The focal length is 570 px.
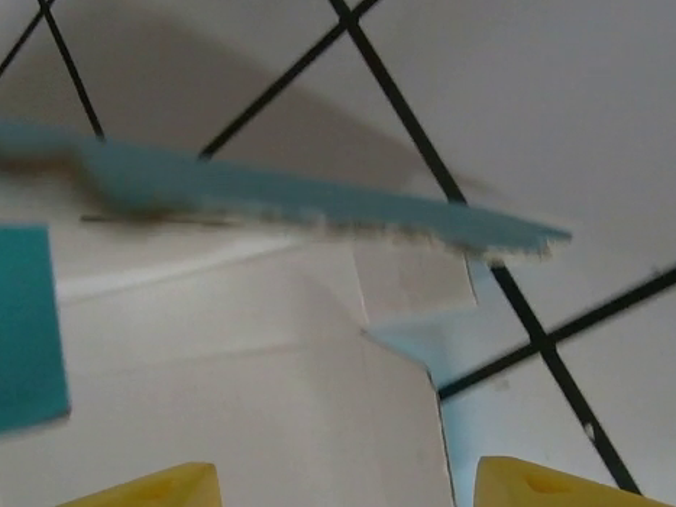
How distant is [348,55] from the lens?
16.1 cm

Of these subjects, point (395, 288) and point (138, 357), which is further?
point (138, 357)

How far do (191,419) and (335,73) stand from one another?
11.9 centimetres

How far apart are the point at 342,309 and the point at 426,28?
0.077 meters

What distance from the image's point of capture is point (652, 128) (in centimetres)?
12.4

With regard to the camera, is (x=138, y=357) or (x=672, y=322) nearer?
(x=672, y=322)

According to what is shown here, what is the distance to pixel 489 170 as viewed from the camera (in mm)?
141

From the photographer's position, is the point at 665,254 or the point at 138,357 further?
the point at 138,357

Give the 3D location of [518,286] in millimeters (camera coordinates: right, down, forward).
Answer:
(43, 8, 137)

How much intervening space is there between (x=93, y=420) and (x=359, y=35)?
6.59 inches

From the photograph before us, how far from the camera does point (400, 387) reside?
0.498ft

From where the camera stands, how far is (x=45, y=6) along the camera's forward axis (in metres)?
0.229

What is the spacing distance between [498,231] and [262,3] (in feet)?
0.332

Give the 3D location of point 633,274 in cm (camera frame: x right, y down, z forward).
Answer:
(6.5, 0.5, 12.5)

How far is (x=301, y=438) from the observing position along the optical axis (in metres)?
0.167

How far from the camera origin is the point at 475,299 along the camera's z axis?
0.467 feet

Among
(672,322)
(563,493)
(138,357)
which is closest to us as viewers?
(563,493)

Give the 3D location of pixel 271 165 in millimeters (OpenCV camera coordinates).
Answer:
(-20, -26, 173)

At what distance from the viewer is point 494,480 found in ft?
0.265

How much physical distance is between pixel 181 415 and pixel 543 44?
15.5 centimetres

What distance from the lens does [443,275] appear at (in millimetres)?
146

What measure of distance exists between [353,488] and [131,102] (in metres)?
0.150

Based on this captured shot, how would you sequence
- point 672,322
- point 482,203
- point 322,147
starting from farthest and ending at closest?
point 322,147 → point 482,203 → point 672,322
